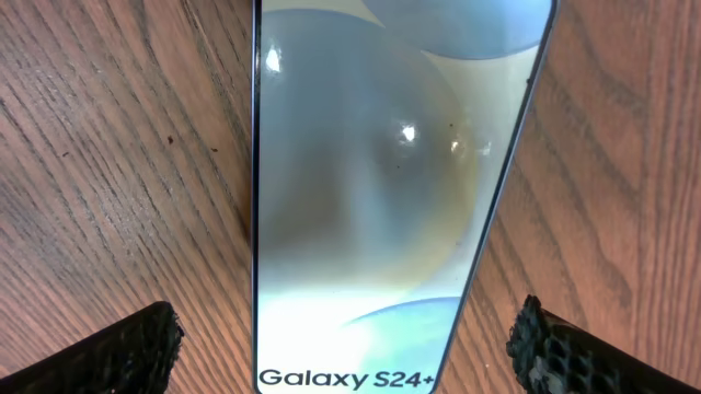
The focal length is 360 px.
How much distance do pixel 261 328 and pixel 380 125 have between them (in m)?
0.08

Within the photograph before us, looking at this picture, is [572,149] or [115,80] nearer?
[115,80]

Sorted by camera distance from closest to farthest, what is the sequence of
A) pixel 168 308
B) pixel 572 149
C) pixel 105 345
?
1. pixel 105 345
2. pixel 168 308
3. pixel 572 149

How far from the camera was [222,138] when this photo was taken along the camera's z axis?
0.349ft

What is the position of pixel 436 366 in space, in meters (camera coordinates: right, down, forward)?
(0.034, 0.067, 0.141)

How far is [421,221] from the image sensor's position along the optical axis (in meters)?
0.11

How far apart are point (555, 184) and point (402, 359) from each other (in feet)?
0.28

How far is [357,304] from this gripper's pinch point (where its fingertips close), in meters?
0.03

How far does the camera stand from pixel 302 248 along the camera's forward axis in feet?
0.37

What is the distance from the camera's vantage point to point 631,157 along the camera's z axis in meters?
0.12

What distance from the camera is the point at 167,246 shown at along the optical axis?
0.391 ft

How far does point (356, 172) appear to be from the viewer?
104mm

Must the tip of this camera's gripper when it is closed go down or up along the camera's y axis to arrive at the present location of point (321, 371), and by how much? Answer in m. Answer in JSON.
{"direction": "down", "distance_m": 0.034}

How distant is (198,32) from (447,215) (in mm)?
88

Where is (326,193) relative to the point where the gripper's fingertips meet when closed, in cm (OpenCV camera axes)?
(-0.6, -3.5, 1.1)

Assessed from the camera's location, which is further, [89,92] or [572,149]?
[572,149]

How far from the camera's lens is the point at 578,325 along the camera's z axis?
15.2cm

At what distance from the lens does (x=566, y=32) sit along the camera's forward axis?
0.337 feet

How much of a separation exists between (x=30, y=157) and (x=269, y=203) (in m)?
0.07

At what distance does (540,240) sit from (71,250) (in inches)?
6.46

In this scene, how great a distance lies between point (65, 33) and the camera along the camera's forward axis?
0.301ft

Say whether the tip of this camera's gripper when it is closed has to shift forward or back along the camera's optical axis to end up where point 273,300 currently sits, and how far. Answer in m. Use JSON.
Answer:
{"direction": "forward", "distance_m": 0.027}

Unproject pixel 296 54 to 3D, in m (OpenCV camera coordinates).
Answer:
(-0.014, -0.036, 0.089)

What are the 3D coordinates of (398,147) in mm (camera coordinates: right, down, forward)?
(13, -14, 101)

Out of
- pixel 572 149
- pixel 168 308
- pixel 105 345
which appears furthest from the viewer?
pixel 572 149

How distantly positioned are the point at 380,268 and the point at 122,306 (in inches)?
3.73
